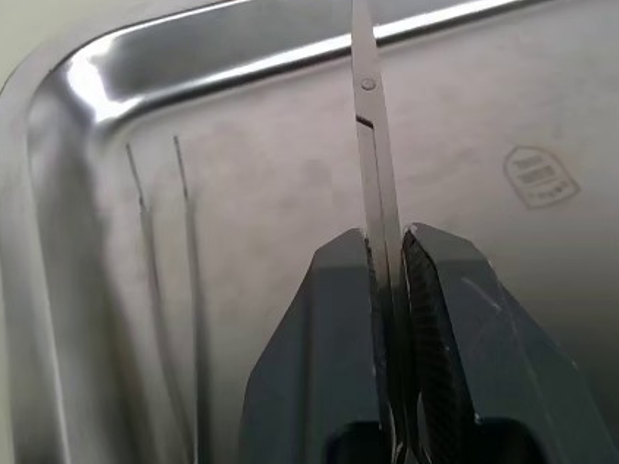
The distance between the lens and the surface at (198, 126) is 18.2 cm.
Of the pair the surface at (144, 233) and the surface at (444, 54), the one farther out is the surface at (444, 54).
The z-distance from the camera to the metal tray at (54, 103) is 16.5 cm.
